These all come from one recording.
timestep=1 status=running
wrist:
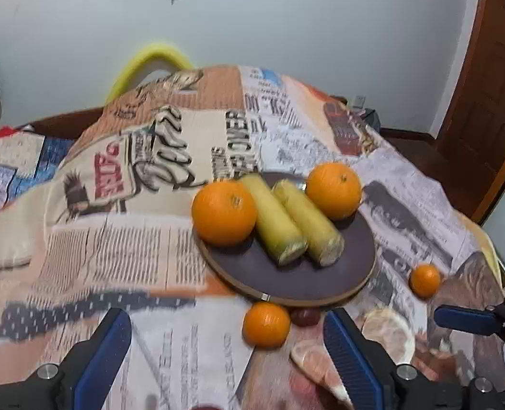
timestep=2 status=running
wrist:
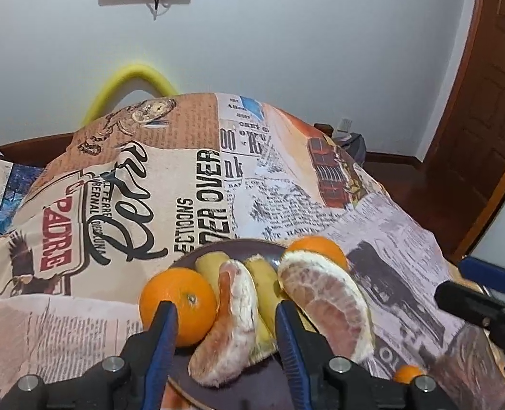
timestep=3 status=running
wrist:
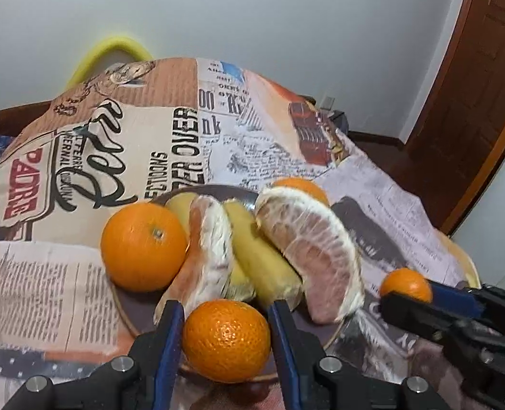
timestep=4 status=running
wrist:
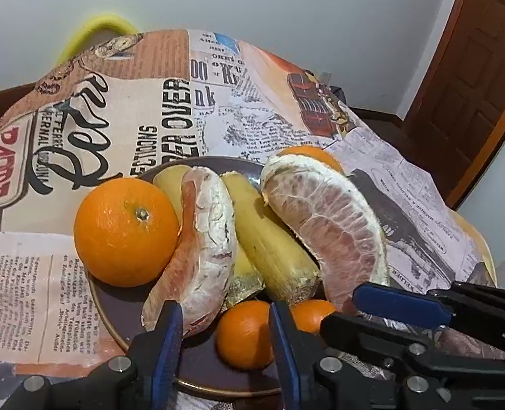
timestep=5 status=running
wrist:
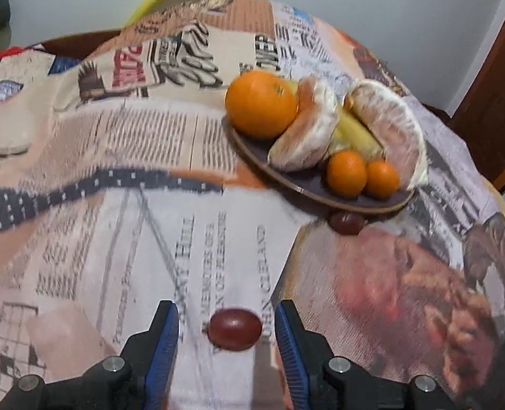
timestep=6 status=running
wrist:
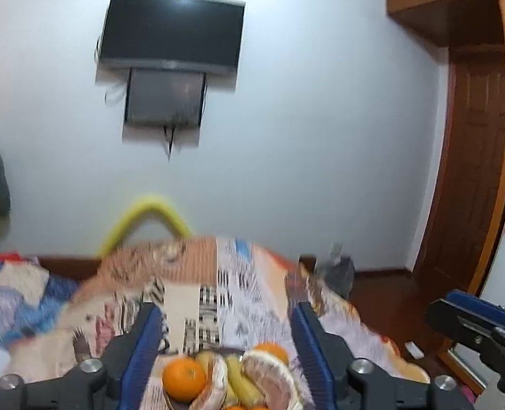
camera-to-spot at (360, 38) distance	168.5 cm
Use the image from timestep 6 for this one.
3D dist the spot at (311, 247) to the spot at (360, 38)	149.9 cm
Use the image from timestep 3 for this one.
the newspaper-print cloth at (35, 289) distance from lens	16.6 cm
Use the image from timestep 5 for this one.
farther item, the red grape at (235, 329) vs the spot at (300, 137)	the spot at (300, 137)
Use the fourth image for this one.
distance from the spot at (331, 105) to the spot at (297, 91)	6.7 cm
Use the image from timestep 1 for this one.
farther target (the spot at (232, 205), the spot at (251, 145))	the spot at (251, 145)
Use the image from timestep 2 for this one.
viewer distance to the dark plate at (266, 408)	18.5 cm
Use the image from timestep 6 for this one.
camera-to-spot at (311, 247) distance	197.1 cm
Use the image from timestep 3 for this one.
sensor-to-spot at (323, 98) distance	176.0 cm
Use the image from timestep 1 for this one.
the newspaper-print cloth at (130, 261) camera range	25.5 cm
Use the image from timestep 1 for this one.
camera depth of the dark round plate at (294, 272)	28.0 cm
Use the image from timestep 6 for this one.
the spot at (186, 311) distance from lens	60.4 cm
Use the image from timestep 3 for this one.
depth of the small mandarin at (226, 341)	9.5 cm
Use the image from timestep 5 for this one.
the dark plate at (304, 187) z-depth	22.5 cm
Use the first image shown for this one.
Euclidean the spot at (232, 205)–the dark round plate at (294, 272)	8.8 cm
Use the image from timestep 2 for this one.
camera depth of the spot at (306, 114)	168.2 cm
